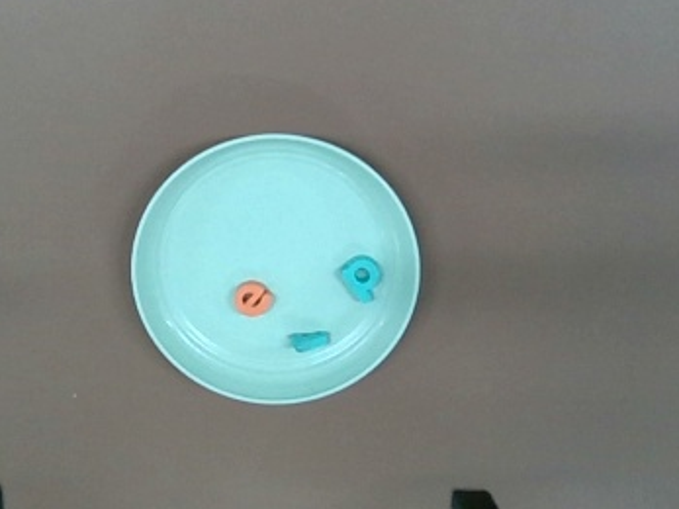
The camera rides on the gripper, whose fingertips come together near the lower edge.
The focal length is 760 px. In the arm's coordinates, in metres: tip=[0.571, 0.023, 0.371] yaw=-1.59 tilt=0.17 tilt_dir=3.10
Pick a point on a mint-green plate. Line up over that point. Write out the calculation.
Mint-green plate: pixel (269, 208)
Going straight down, the gripper lands at: (265, 167)
Gap right in the image ~ 0.003 m
Gap up in the image ~ -0.030 m
Image right, in the arm's axes = (cos(yaw), sin(yaw)) = (cos(-1.59), sin(-1.59)) = (-0.019, -1.000)
Image up, in the arm's axes = (-sin(yaw), cos(yaw)) = (1.000, -0.019)
Move = gap right * image right + gap up * image up = 0.003 * (-0.019, -1.000) + (-0.030) * (1.000, -0.019) = (-0.030, -0.002) m
New position = tip + move = (0.571, 0.023) + (-0.030, -0.002) = (0.541, 0.021) m
Distance to move = sqrt((-0.030)**2 + (-0.002)**2) = 0.030 m
Lined up already (within 0.02 m)? 0.030 >= 0.02, so no
